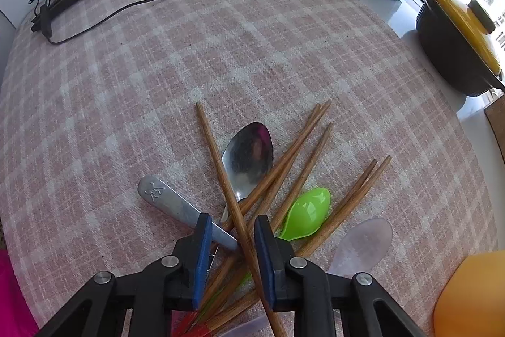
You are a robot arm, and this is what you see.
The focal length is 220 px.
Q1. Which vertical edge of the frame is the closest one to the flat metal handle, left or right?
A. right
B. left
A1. B

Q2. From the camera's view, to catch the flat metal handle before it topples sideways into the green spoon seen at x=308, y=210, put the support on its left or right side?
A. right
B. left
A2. A

